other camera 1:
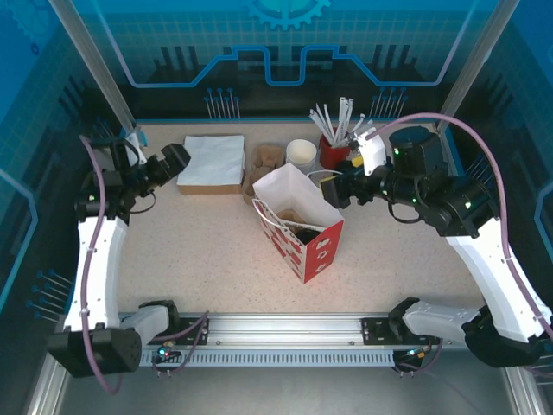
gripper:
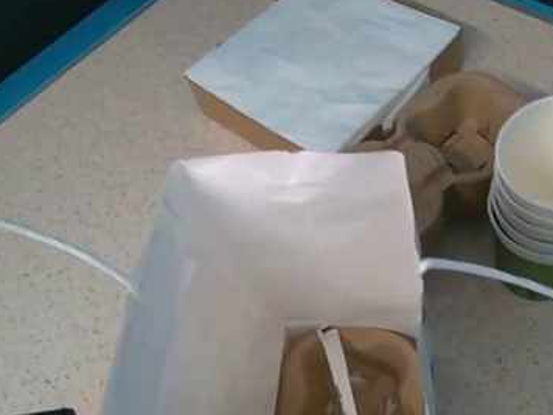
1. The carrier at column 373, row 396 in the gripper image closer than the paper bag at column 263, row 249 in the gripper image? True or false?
False
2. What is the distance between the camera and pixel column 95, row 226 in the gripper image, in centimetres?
63.9 cm
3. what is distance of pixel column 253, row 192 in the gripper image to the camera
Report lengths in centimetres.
31.5 cm
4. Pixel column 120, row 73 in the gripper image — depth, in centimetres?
76.1 cm
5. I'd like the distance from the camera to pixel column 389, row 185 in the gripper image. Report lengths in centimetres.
28.6 cm
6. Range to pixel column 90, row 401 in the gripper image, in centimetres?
53.3 cm
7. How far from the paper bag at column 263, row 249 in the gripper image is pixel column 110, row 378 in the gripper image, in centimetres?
13.3 cm
